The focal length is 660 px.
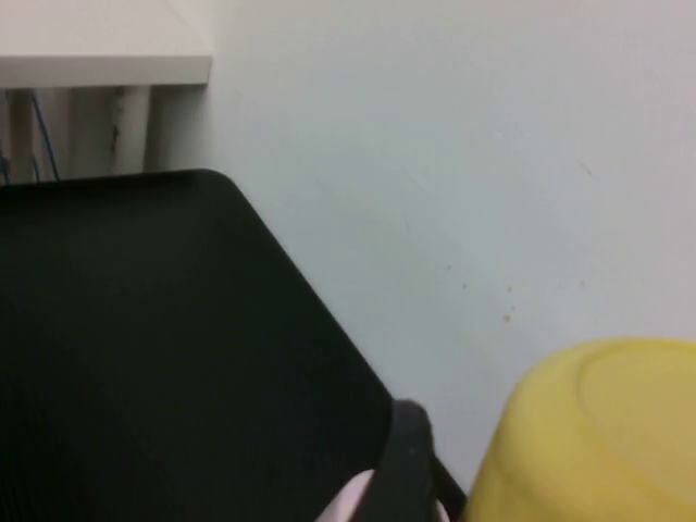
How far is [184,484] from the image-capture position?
0.454m

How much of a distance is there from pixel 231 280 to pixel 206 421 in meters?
0.157

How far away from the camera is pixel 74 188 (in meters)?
0.646

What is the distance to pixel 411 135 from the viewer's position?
0.489 m

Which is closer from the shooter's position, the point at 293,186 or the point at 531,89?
the point at 531,89

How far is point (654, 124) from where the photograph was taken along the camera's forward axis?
347 mm

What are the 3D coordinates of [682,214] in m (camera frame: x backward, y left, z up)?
(-0.343, -0.178, 0.028)

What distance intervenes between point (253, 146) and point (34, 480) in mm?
378

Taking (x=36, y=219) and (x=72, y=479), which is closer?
(x=72, y=479)

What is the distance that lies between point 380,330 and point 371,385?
0.158 ft

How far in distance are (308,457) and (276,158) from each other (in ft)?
0.966

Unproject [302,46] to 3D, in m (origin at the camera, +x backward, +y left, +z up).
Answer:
(-0.578, 0.032, 0.195)

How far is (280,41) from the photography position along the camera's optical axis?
23.76 inches

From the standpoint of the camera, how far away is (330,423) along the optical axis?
1.713 feet

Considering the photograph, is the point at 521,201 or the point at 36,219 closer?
the point at 521,201

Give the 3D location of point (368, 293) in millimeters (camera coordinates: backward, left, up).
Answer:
(-566, -25, -21)

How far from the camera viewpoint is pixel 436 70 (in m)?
0.459

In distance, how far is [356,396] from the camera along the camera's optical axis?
550 mm

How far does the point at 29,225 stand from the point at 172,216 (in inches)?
5.02

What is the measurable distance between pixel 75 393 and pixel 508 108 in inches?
14.18

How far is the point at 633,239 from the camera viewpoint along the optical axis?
0.367 meters
